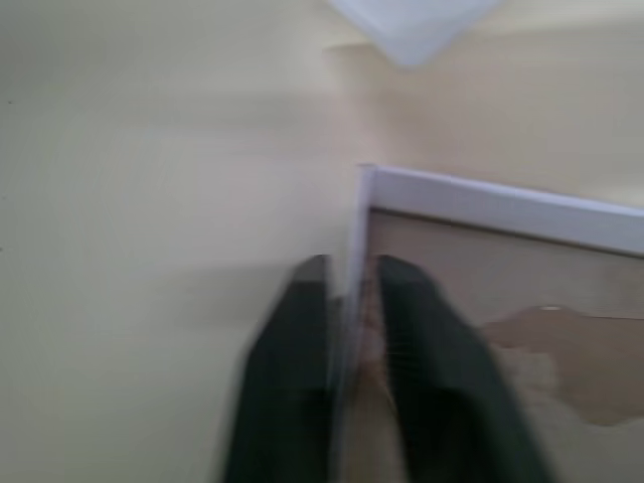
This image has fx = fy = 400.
Prompt: Tell me the distance between the camera and pixel (555, 382). Reply in plain English.
Response: That's 4.0 in.

Prompt: Tell me the distance between the camera and pixel (445, 308). Reply in plain English.
Response: That's 2.9 in.

Prompt: Tell me the distance between the camera and pixel (409, 289). Reply in plain English.
Response: That's 3.1 in.

